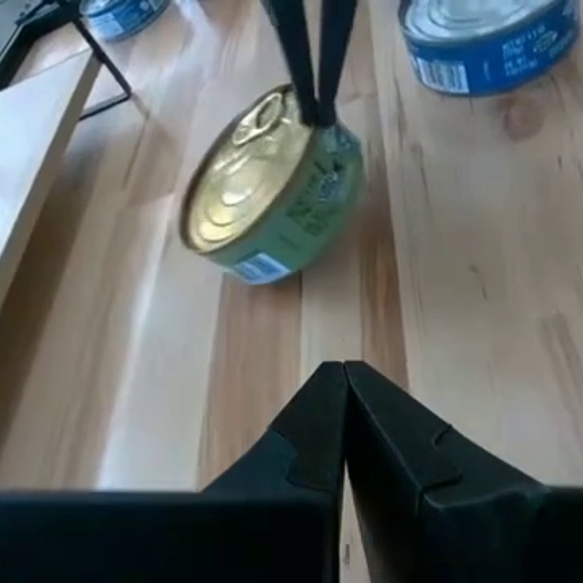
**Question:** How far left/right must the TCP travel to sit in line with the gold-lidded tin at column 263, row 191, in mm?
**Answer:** left 25

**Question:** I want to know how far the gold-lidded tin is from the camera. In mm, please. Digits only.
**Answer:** 205

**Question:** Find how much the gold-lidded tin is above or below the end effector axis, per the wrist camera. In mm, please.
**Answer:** up 24

